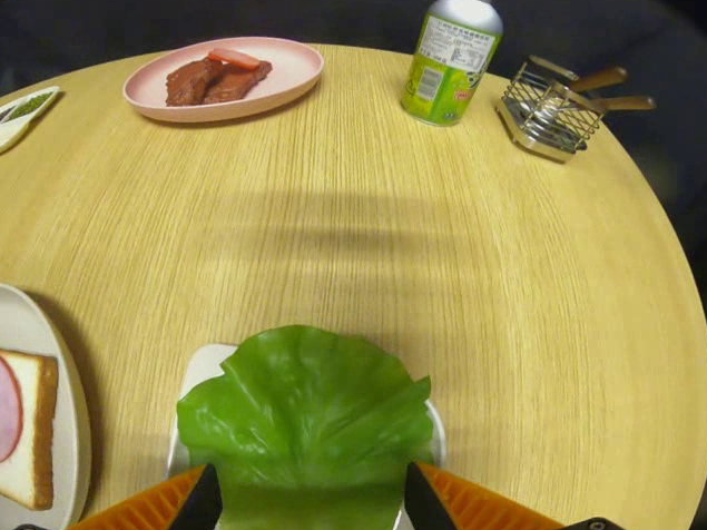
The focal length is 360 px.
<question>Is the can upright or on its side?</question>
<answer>Upright</answer>
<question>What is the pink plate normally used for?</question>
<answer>It is normally used for holding or serving food.</answer>
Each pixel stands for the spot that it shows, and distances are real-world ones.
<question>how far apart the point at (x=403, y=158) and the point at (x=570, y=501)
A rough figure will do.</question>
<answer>roughly 33 centimeters</answer>
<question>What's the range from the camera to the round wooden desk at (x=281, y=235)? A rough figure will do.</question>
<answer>roughly 24 centimeters</answer>
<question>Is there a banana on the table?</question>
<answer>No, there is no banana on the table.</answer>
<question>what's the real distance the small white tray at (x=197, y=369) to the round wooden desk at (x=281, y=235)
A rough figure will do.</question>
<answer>roughly 11 centimeters</answer>
